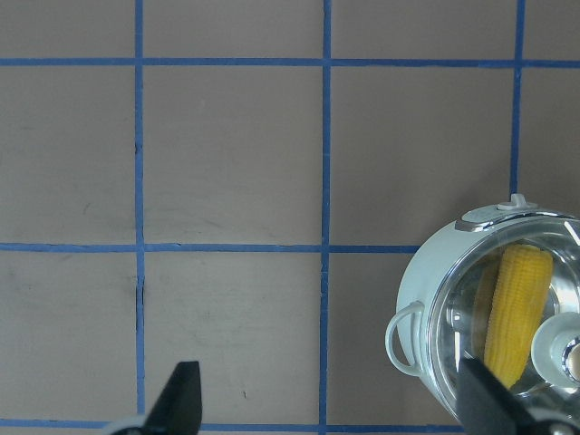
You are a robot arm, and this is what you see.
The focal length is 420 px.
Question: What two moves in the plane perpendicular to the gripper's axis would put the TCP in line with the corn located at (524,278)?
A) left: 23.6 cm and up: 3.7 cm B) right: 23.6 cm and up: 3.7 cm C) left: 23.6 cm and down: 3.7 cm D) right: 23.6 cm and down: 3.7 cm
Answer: D

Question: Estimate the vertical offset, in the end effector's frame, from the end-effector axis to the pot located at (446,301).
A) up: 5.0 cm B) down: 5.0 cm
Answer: B

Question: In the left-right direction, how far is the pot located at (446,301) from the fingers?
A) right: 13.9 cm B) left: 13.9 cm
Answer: A

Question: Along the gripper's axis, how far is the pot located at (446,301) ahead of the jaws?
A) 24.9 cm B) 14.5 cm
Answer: A

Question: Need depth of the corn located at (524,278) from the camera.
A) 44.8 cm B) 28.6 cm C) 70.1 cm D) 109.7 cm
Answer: A

